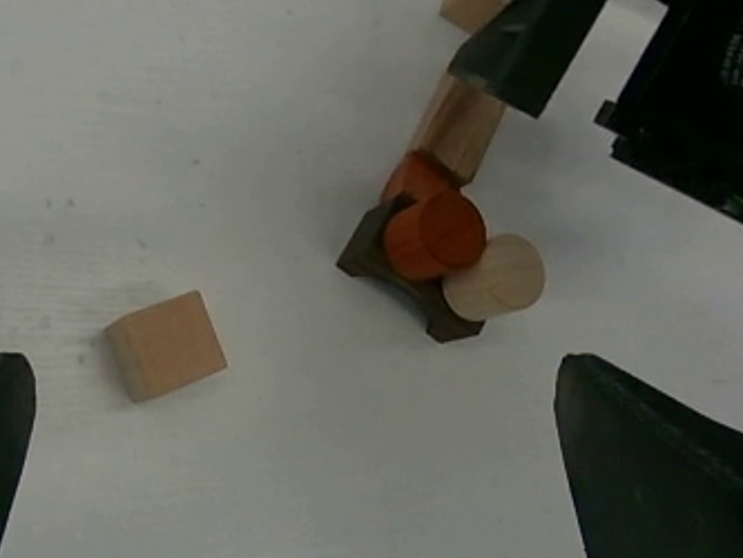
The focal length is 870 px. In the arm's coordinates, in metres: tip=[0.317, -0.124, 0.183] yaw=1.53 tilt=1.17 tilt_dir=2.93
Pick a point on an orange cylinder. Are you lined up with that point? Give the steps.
Orange cylinder: at (436, 239)
Spot straight below the gripper: (101, 476)
Error right in the picture ≈ 0.108 m
Error up in the picture ≈ 0.087 m
Picture right, in the arm's axes = (cos(yaw), sin(yaw)) = (cos(1.53), sin(1.53)) = (0.041, 0.999)
Picture up, in the arm's axes = (-sin(yaw), cos(yaw)) = (-0.999, 0.041)
Move = error right · picture right + error up · picture up = 0.108 · (0.041, 0.999) + 0.087 · (-0.999, 0.041) = (-0.082, 0.111) m
New position = tip + move = (0.317, -0.124) + (-0.082, 0.111) = (0.235, -0.013) m
Distance to move = √((-0.082)² + 0.111²) = 0.138 m
Lined up (within 0.02 m)? 0.138 ≥ 0.02, so no
